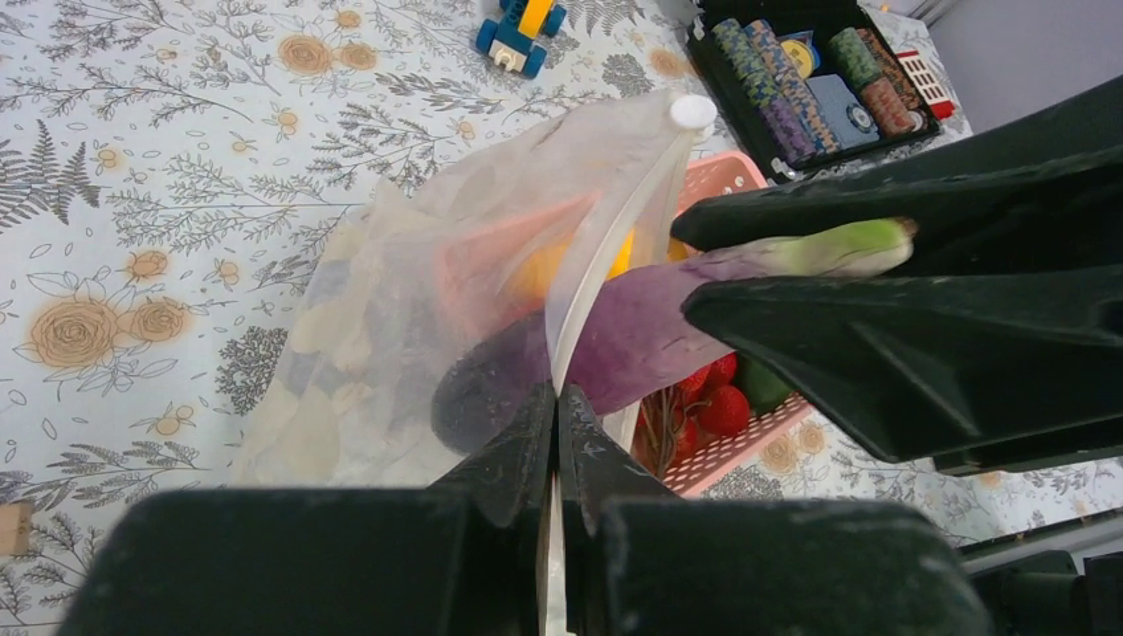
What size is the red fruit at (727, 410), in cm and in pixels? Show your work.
True span ≈ 3.6 cm
Edge pixels: (707, 431), (742, 395)
Span in the image = √((742 - 707)² + (431 - 395)²) = 50 px
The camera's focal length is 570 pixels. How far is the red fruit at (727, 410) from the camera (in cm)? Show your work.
Distance = focal length · true span / span in the image = 570 · 3.6 / 50 = 41.0 cm
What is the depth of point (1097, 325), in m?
0.105
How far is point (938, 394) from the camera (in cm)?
13.4
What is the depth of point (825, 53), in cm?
69.1
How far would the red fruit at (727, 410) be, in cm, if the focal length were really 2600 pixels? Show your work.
Distance = focal length · true span / span in the image = 2600 · 3.6 / 50 = 187.2 cm
